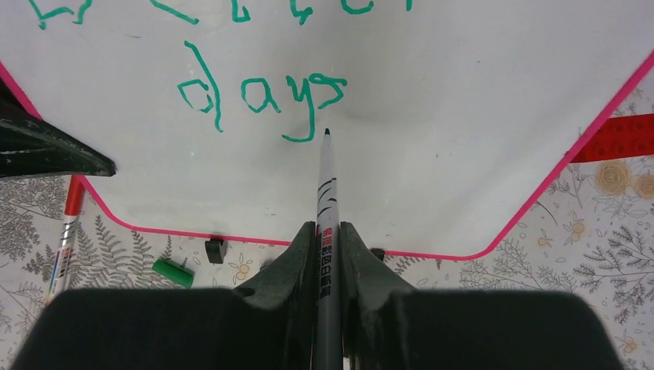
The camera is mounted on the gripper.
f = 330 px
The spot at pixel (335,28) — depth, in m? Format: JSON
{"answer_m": 0.161}
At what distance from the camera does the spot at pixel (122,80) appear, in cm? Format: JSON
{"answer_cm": 18.9}
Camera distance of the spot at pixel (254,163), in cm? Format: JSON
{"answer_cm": 23.6}
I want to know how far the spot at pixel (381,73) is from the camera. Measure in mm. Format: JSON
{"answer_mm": 178}
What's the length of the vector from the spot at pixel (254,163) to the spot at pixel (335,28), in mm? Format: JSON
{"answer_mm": 111}
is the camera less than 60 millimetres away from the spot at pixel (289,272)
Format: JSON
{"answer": false}
